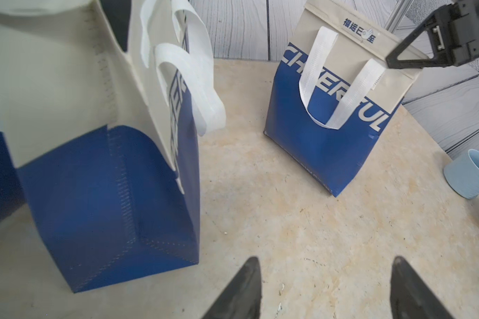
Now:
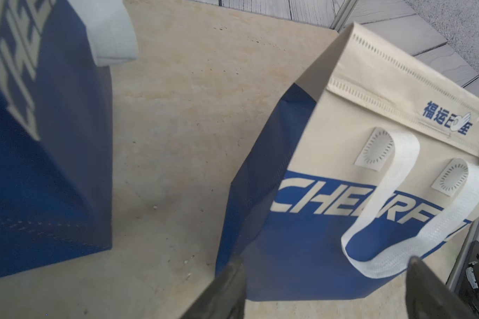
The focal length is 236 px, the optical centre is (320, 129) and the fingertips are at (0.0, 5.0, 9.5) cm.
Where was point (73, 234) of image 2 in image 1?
[178, 251]
